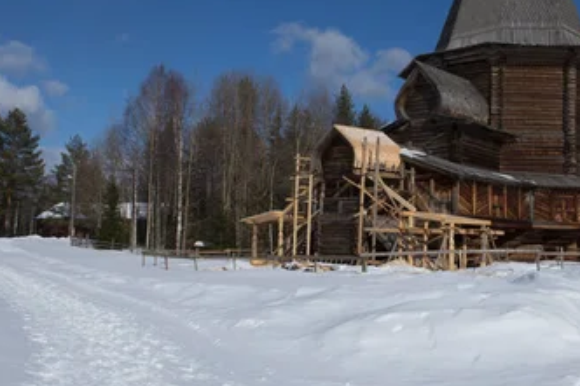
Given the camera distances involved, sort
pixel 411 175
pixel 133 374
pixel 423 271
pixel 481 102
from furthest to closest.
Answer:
pixel 481 102 > pixel 411 175 > pixel 423 271 > pixel 133 374

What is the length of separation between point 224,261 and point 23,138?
40.3m

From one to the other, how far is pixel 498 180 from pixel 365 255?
8.26 metres

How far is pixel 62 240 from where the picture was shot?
181ft

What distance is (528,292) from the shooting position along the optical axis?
38.4 feet

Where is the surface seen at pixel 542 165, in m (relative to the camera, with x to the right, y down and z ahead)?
(10.40, -1.12, 28.11)

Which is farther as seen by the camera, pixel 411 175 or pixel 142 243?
pixel 142 243

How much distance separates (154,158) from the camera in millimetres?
42721

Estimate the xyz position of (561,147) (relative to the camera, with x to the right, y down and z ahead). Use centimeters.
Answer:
(1111, -182, 2778)

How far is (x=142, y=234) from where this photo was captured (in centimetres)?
5801

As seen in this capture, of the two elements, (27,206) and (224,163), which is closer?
(224,163)

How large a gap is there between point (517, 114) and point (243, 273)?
14.5 metres

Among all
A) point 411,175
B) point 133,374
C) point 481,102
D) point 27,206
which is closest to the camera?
point 133,374

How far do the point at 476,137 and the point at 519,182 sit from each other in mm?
2707

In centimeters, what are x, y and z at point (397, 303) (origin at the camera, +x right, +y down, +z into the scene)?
(177, 180, 1164)

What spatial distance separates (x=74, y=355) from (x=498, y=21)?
82.0ft

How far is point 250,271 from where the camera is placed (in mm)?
21061

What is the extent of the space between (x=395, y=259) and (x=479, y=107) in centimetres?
951

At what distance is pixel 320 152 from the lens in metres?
25.5

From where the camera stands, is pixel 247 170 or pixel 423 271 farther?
pixel 247 170

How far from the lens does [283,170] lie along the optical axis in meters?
52.0

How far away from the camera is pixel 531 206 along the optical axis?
86.6 ft

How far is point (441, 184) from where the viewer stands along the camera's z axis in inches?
960
